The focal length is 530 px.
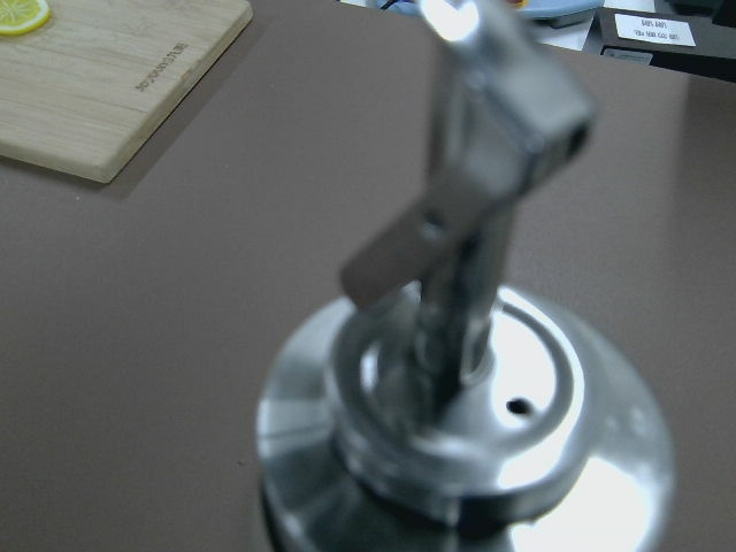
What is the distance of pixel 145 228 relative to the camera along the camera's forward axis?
1.175 feet

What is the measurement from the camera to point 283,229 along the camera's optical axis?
359mm

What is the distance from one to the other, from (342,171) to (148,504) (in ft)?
0.807

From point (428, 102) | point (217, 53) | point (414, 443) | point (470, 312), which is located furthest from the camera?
point (217, 53)

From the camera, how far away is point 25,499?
257mm

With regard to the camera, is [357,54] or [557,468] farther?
[357,54]

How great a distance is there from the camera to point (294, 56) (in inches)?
18.71

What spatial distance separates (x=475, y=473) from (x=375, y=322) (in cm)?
7.3

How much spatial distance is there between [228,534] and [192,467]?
0.125 ft

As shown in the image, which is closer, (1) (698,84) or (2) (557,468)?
(2) (557,468)

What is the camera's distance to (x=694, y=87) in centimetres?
45.3

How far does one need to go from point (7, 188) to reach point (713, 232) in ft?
1.621

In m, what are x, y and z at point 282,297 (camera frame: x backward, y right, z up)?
(-0.327, -0.054, -0.014)

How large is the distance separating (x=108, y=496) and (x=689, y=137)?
1.520ft

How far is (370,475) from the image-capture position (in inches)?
8.00

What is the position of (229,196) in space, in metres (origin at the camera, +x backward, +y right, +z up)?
(-0.377, -0.099, 0.055)

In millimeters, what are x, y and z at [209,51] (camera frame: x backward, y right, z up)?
(-455, -137, 191)

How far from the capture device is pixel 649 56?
1.806 feet

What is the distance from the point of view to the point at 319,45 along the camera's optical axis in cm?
48.6

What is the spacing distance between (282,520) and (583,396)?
5.19 inches

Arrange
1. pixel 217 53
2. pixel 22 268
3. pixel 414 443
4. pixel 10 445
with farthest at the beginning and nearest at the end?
1. pixel 217 53
2. pixel 22 268
3. pixel 10 445
4. pixel 414 443

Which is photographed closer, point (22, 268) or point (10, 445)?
point (10, 445)

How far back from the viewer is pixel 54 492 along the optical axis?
0.851 feet
